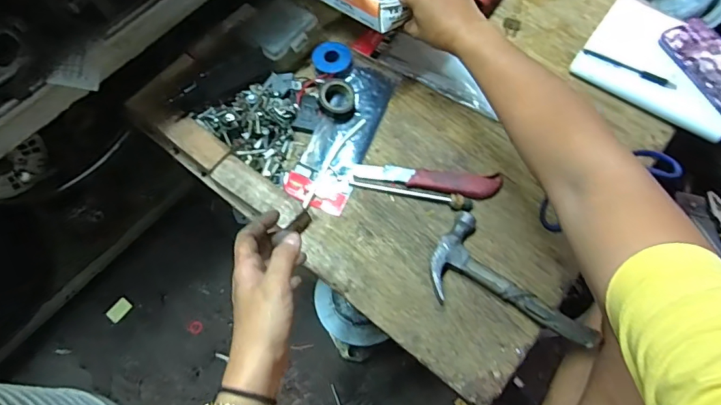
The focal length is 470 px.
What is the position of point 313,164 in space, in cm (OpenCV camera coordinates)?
(-6.0, -5.0, 61.4)

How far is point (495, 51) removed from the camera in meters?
0.467

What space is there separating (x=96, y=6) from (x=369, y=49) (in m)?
0.351

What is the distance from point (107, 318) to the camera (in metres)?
0.866

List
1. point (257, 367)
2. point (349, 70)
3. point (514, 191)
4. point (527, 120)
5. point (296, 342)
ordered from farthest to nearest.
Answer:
point (296, 342) → point (349, 70) → point (514, 191) → point (527, 120) → point (257, 367)

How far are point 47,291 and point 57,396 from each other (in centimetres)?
24.1

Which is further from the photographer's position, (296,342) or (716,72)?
(296,342)

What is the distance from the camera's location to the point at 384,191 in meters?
0.605

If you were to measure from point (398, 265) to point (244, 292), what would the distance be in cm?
23.2

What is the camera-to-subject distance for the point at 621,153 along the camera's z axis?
1.161ft

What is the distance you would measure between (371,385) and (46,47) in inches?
26.70

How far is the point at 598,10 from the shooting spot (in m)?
0.707

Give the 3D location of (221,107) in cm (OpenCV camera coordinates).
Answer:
(-17.9, -12.4, 61.2)

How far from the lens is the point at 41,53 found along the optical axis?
0.557 m

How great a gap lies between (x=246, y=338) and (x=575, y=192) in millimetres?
286

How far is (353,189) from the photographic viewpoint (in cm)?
60.6

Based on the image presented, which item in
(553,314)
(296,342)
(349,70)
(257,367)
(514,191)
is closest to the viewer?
(257,367)

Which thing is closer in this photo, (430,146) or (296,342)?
(430,146)

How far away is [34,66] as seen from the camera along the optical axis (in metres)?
0.549

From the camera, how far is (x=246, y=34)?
0.646m

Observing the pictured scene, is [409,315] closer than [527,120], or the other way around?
[527,120]

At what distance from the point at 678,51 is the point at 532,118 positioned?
41.1cm

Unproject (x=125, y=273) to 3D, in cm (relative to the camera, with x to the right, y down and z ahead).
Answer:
(-43.1, 13.0, 88.1)
